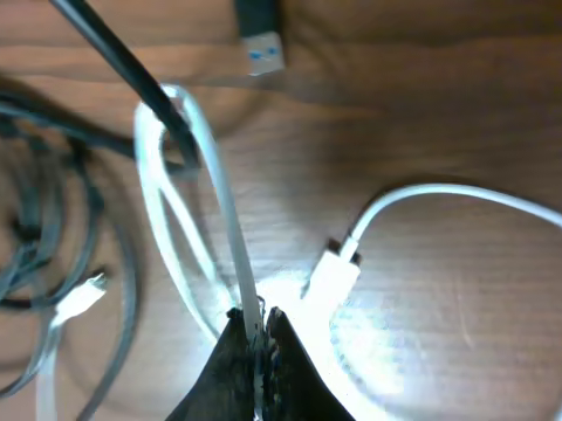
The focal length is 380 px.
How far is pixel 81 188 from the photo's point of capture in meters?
0.159

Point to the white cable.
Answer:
(228, 222)

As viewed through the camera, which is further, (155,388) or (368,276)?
(155,388)

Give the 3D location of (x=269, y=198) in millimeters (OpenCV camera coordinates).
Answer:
(-4, -5, 144)

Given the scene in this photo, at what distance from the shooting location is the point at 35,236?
0.548ft

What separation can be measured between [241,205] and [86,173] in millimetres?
71

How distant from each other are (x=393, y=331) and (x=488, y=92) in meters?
0.088

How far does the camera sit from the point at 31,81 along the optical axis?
155 millimetres

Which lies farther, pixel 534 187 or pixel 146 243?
pixel 146 243

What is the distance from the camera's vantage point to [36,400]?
184 millimetres

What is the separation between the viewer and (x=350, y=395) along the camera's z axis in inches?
5.94

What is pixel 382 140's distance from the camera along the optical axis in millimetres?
134

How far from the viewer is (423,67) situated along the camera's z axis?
0.418ft

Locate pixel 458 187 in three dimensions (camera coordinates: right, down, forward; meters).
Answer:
(0.059, -0.008, 0.132)

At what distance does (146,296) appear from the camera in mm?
161

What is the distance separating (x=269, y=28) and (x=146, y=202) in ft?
0.271

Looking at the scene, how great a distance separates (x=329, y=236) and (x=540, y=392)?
89mm

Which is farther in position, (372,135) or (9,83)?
(9,83)
